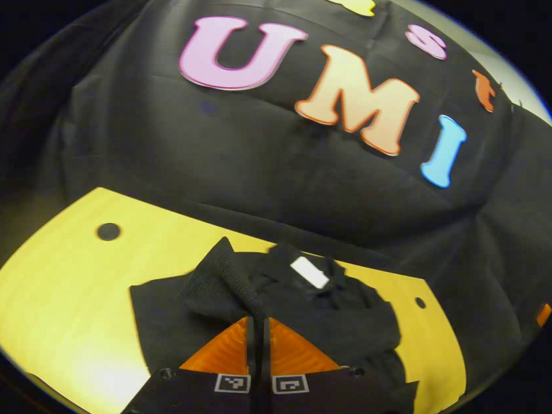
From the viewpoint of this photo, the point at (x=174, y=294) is 24.3 cm away.
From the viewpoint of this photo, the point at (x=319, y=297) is 33.8 cm away.
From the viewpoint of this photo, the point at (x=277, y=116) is 47.4 cm away.
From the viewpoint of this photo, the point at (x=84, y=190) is 53.9 cm away.
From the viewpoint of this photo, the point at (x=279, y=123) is 48.3 cm away.
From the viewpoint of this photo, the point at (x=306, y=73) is 42.4 cm away.
